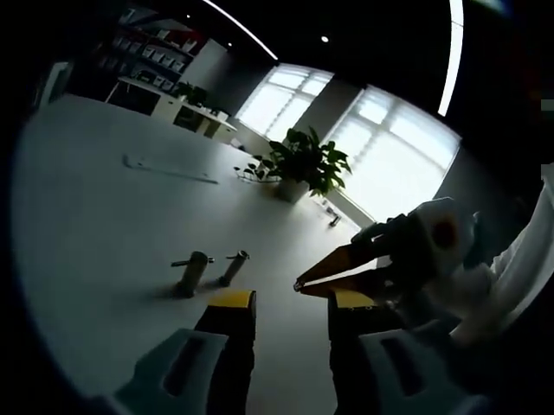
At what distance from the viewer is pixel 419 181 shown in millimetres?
1973

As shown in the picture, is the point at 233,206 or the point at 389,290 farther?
the point at 233,206

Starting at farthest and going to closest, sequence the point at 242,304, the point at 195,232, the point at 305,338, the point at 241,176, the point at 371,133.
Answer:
1. the point at 371,133
2. the point at 241,176
3. the point at 195,232
4. the point at 305,338
5. the point at 242,304

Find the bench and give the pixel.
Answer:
[96,225]

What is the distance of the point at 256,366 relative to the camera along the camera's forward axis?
0.498 feet

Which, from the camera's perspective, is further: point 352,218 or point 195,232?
point 352,218

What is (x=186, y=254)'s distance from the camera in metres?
0.236

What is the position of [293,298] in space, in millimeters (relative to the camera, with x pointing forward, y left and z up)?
(305, -8, -159)

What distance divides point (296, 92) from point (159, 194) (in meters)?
3.759

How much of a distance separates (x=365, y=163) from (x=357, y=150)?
0.253 metres

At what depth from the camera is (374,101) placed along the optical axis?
2314 millimetres

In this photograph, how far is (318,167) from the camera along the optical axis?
816 mm

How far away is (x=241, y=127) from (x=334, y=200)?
8.893 ft

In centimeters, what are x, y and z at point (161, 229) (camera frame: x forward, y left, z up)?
(23.6, 19.9, -3.0)

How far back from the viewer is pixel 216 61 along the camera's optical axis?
12.307 feet

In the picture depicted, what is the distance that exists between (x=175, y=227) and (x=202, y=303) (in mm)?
140

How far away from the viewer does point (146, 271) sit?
165 millimetres

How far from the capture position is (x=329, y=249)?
65.6 cm
